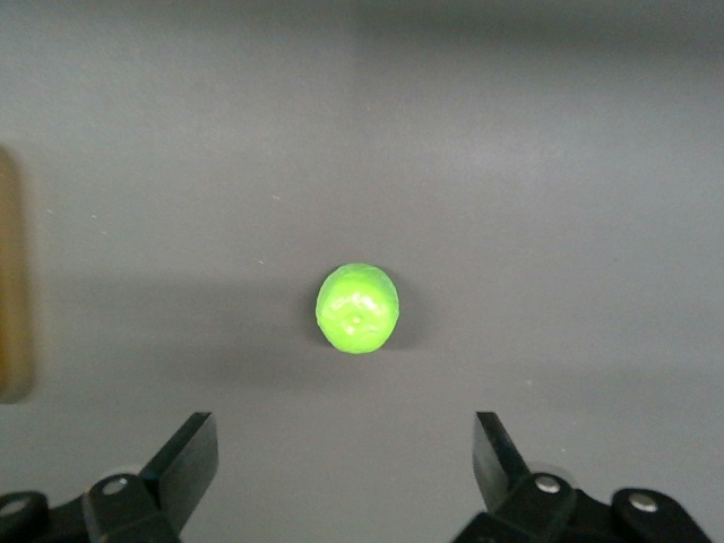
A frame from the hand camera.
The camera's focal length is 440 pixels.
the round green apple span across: 68 millimetres
